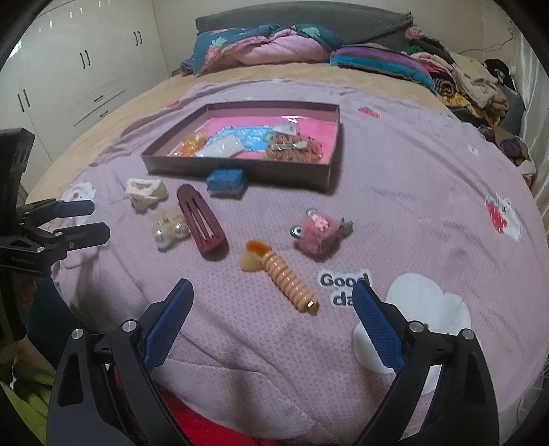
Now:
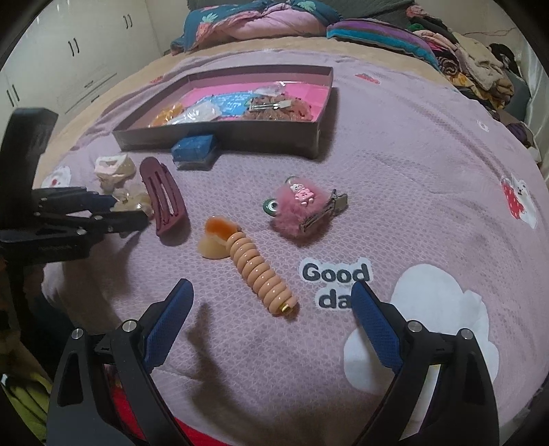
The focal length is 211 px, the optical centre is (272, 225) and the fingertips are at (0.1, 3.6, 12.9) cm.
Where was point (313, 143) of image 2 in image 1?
[326, 181]
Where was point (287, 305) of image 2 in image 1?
[311, 302]
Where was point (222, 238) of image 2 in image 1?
[259, 256]
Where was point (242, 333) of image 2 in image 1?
[277, 325]
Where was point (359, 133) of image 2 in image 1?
[361, 168]
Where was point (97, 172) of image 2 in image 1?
[130, 192]
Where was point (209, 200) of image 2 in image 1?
[243, 225]
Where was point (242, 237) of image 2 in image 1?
[274, 254]
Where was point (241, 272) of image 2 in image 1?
[275, 280]
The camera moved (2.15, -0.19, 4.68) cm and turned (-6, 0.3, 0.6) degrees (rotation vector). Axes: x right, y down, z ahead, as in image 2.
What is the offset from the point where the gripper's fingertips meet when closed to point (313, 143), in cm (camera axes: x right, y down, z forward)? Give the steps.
Match in image 1: (326, 181)
Lens distortion: too large to triangulate
Depth by eye ≈ 17.7 cm
Right of the camera ≈ 3.7 cm
Down from the camera ≈ -7.4 cm
From the fingertips = (right, down, depth) - fingertips = (3.7, -7.4, 17.7) - (0.1, 3.6, 12.9) = (3.6, -11.0, 4.8) cm
Between the fingers? no
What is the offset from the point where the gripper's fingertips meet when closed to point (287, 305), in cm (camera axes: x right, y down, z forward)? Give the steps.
Match in image 1: (311, 302)
Lens distortion: too large to triangulate
Depth by eye ≈ 11.3 cm
Right of the camera ≈ 0.8 cm
Down from the camera ≈ 4.5 cm
From the fingertips = (right, down, depth) - fingertips = (0.8, 4.5, 11.3) - (0.1, 3.6, 12.9) = (0.7, 0.9, -1.6) cm
Between the fingers? yes
